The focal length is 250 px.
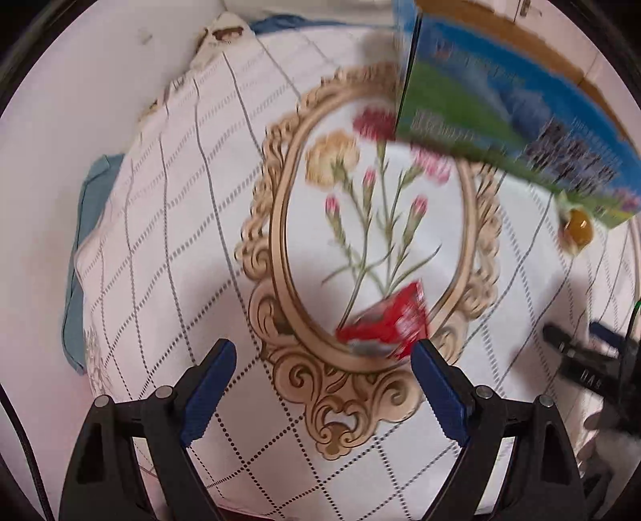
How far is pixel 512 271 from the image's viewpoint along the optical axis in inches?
6.23

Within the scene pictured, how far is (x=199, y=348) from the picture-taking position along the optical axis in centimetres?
18.8

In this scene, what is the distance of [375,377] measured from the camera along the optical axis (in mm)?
164

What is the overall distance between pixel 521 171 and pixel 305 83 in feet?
0.760

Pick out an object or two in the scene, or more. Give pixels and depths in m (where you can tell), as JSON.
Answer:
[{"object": "egg", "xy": [577, 228]}, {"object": "box", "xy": [500, 112], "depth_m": 0.104}, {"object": "small red snack packet", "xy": [386, 324], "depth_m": 0.168}, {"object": "blue cloth", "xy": [86, 224]}, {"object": "patterned tablecloth", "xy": [160, 240], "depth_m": 0.208}]

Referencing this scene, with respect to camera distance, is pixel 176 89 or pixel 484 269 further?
pixel 176 89

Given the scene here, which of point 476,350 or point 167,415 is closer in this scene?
point 167,415

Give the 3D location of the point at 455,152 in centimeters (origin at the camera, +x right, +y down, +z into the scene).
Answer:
(11.2, -10.0, 16.9)

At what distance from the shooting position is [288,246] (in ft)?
0.609

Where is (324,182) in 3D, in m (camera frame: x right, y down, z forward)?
(0.002, -0.070, 0.187)

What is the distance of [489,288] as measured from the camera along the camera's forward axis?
161 millimetres

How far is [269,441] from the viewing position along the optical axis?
167 mm

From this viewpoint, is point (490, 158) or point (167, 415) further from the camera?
point (490, 158)

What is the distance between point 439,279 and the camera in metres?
0.168

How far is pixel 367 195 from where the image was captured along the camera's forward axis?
181 mm

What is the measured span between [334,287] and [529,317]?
167mm

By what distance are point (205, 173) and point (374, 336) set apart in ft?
0.697

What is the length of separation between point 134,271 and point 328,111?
260mm
